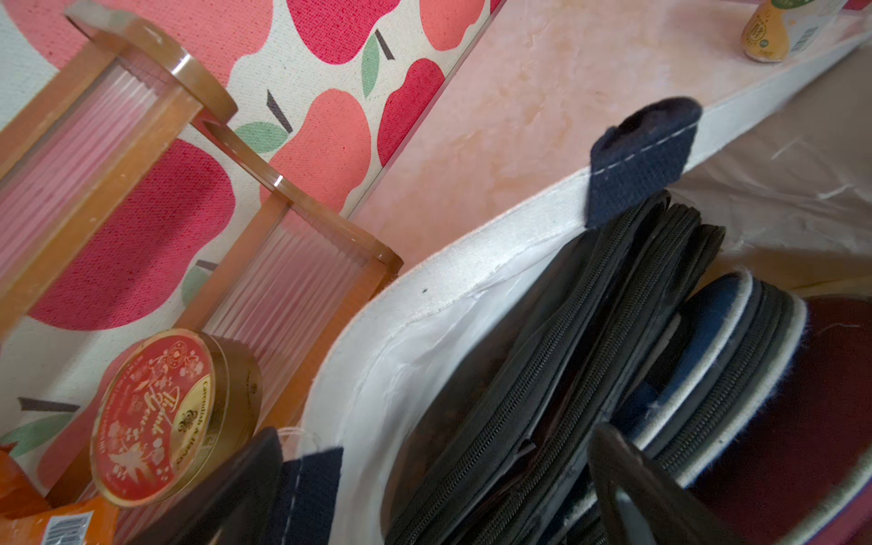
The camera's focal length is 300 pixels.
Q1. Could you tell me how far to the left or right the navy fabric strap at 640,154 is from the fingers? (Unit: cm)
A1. right 6.2

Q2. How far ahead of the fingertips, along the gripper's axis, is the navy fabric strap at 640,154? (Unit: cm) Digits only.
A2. 3.2

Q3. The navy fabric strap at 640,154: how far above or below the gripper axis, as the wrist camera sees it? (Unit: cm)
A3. up 7.5

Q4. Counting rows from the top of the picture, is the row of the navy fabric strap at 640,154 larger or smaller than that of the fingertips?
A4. smaller

